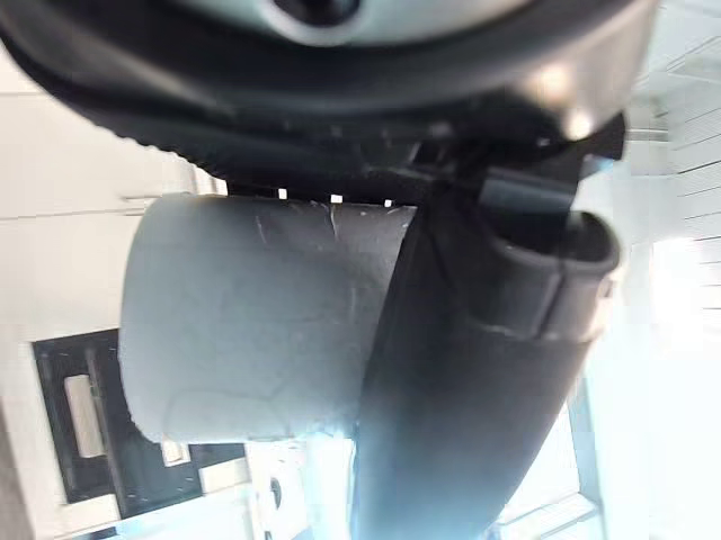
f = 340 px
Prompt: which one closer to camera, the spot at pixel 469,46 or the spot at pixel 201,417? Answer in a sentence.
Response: The spot at pixel 469,46 and the spot at pixel 201,417 differ in depth, and the closer of them is the spot at pixel 469,46.

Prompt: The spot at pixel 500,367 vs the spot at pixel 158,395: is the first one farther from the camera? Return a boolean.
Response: false

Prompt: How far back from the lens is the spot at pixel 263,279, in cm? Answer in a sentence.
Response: From where the picture was taken, the spot at pixel 263,279 is about 8.9 cm away.

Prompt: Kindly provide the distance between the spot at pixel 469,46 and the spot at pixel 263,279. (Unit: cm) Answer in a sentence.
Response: As the crow flies, the spot at pixel 469,46 to the spot at pixel 263,279 is 6.8 cm.

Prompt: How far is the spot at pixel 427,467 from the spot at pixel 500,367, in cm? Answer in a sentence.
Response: Going straight from the spot at pixel 427,467 to the spot at pixel 500,367 covers 3.1 cm.

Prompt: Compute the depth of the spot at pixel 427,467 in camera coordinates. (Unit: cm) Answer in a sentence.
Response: Measured from the camera, the spot at pixel 427,467 is 7.7 cm away.

